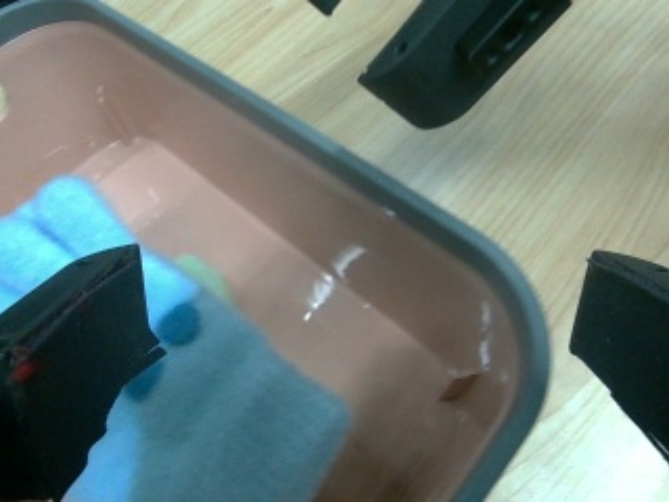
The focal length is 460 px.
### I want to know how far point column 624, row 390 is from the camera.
8.1 cm

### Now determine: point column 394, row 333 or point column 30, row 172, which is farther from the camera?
Point column 30, row 172

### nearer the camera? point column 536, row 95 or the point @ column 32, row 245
The point @ column 32, row 245

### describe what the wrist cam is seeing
A pinkish-brown plastic bin with a dark grey rim sits on a light wood-grain surface. Soft blue fabric lies inside it, with a small pale green item partly visible beside it. Black gripper parts show at the left and right edges, and another black part is at the top.

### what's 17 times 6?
17 times 6 is 102.

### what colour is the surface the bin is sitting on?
Light tan wood grain

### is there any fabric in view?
Yes, there is.

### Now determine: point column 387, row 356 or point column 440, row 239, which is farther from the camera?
Point column 387, row 356

